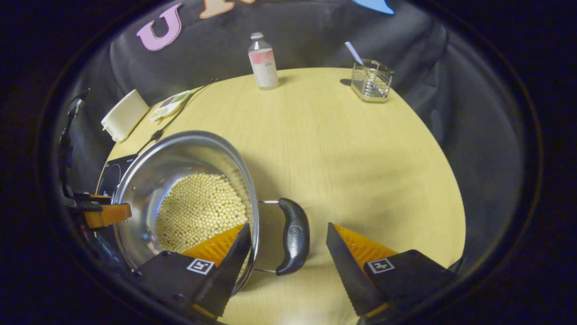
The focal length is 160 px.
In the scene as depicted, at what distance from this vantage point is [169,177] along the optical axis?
207 millimetres

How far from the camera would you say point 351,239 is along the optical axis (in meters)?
0.103

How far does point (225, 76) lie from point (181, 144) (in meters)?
0.480

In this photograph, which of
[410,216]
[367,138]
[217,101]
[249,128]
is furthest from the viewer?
[217,101]

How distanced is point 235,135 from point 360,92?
0.293 meters

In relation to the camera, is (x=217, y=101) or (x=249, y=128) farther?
(x=217, y=101)

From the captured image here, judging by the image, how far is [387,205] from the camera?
16.8 centimetres

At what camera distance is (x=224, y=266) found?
0.069 meters

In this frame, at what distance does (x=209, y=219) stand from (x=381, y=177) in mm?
247

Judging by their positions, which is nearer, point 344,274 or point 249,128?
point 344,274

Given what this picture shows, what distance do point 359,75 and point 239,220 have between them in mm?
405

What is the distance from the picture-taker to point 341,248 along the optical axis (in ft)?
0.325

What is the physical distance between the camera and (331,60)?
0.436 m

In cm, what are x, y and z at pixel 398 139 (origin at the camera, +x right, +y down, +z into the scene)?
(20.2, -4.8, 23.0)

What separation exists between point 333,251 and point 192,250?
11.6 centimetres

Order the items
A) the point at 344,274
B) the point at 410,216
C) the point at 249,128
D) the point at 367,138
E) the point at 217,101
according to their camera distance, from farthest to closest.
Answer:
the point at 217,101 → the point at 249,128 → the point at 367,138 → the point at 410,216 → the point at 344,274

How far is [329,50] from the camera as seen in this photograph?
398 mm

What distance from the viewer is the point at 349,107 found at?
294 millimetres

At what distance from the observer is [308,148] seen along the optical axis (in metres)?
0.239

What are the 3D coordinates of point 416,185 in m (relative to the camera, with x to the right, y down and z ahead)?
(0.196, 0.039, 0.175)

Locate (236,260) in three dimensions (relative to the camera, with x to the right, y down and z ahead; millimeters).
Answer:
(-39, 83, 89)

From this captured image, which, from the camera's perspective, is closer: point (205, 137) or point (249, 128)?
point (205, 137)

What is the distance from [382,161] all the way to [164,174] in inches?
14.07
